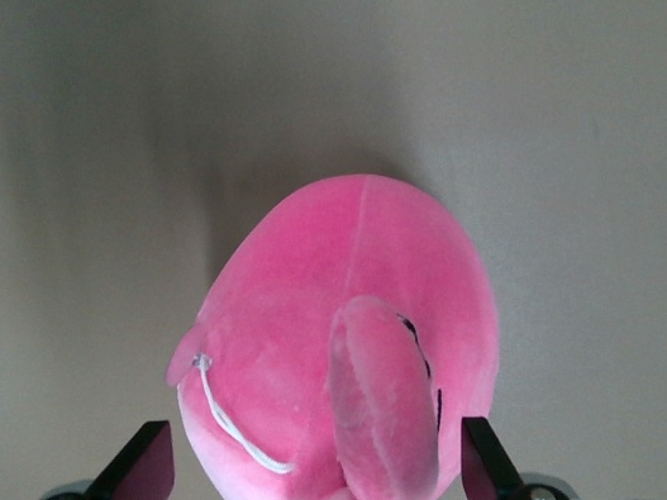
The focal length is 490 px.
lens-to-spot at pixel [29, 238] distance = 34 cm.
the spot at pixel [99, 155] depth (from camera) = 32 cm.
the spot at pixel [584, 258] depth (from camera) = 30 cm.
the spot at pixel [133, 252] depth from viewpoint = 33 cm.
